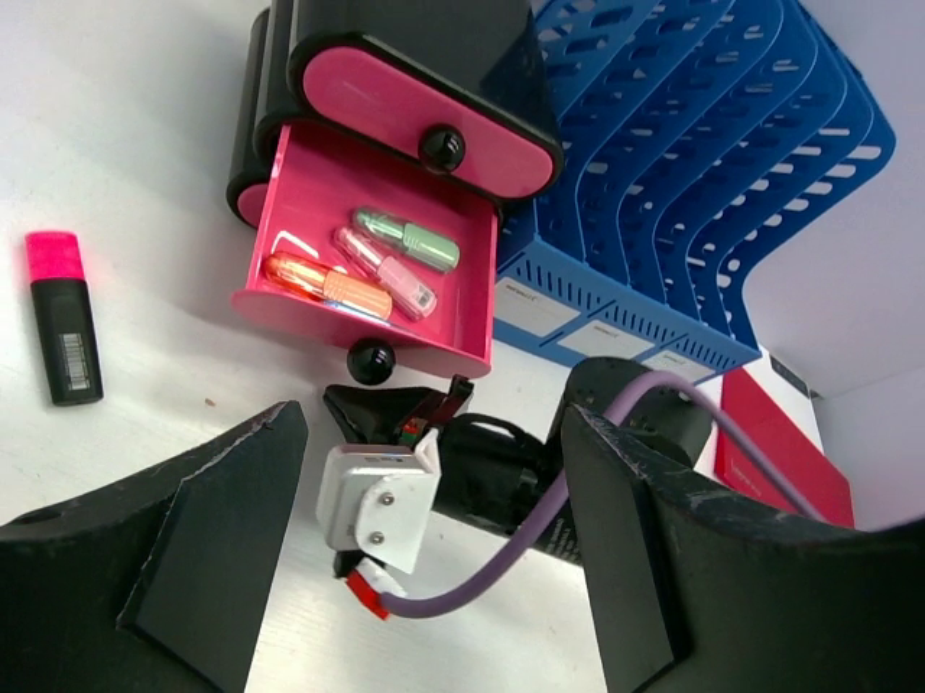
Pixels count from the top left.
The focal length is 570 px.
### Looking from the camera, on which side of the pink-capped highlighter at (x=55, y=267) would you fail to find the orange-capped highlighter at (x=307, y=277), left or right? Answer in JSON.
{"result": "left"}

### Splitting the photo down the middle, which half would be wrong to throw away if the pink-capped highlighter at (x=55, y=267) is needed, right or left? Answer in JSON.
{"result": "left"}

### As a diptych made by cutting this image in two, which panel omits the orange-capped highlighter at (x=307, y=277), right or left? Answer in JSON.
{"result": "right"}

